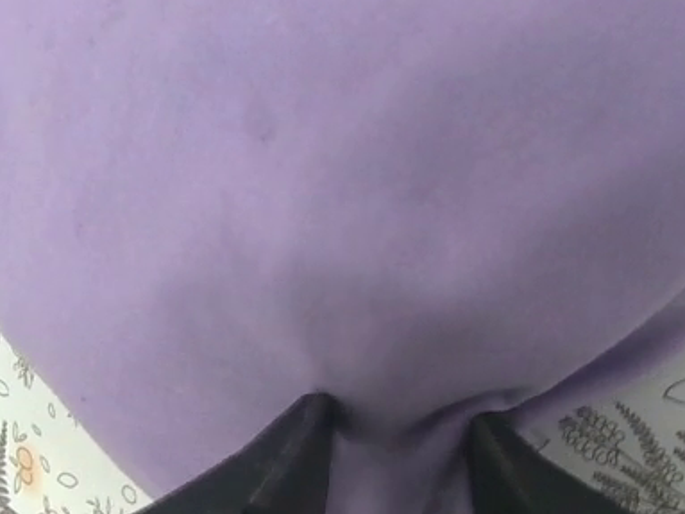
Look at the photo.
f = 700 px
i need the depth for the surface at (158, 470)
Roughly 0.186 meters.

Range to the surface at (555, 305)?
0.123 meters from the camera.

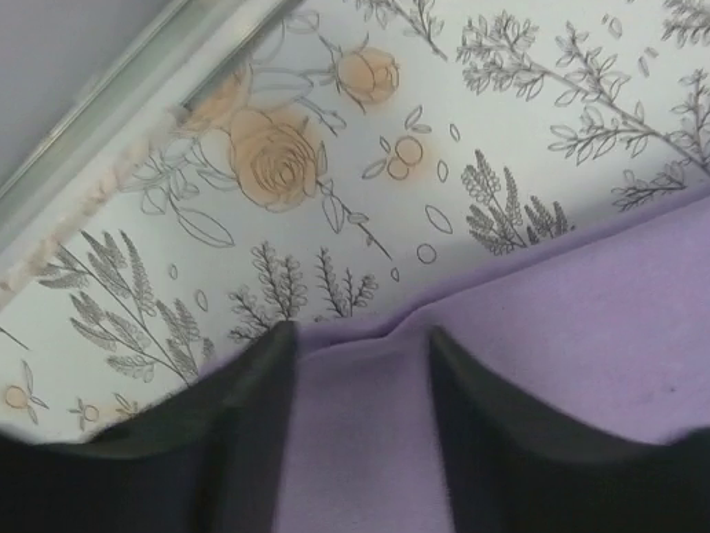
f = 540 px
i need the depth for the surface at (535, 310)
Roughly 0.151 meters.

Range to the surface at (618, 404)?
0.154 meters from the camera.

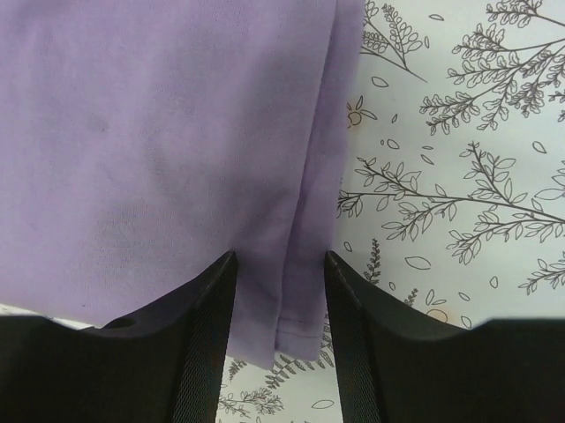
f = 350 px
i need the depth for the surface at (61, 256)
Roughly 0.157 meters.

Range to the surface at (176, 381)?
0.067 meters from the camera.

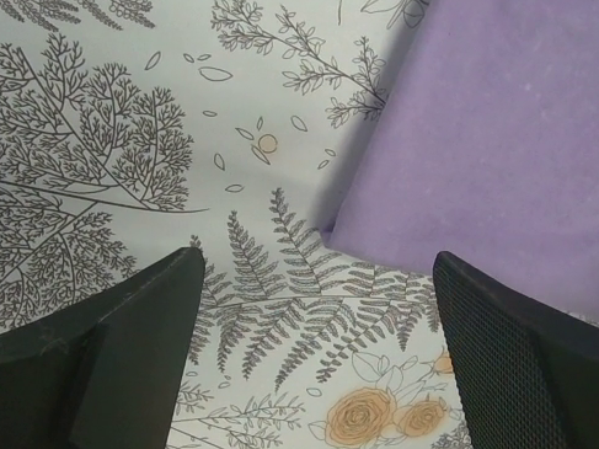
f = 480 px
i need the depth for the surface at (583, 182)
Roughly 0.231 meters.

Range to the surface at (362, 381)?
0.249 meters from the camera.

